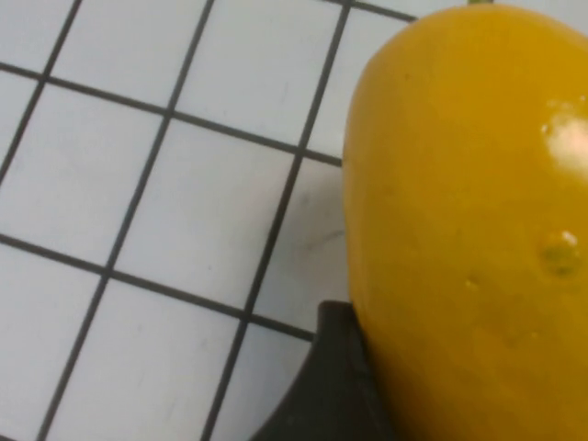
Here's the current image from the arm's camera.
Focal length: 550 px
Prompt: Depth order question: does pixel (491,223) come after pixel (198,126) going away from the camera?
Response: Nope.

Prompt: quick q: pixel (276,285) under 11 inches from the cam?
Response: Yep.

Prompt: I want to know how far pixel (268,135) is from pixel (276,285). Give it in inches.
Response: 1.6

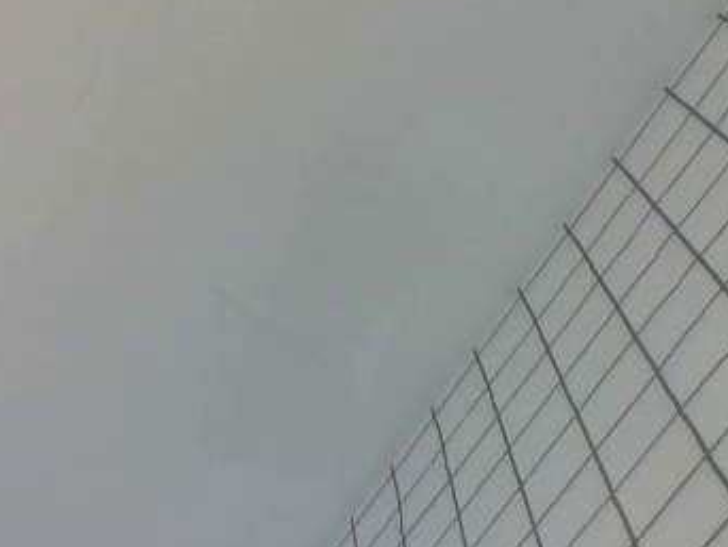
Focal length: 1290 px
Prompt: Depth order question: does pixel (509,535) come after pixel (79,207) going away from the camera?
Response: Nope.

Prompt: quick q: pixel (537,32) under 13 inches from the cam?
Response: Nope.

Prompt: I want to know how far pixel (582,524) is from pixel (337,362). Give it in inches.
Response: 10.5

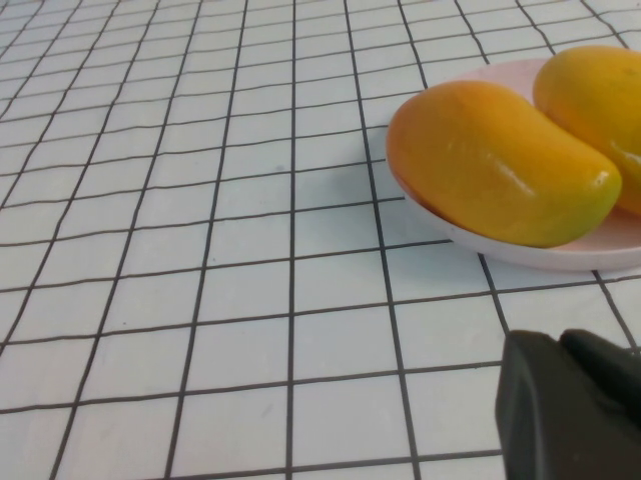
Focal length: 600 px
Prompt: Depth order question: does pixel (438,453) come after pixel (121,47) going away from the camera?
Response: Nope.

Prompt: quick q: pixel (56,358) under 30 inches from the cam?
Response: Yep.

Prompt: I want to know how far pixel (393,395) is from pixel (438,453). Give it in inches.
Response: 1.2

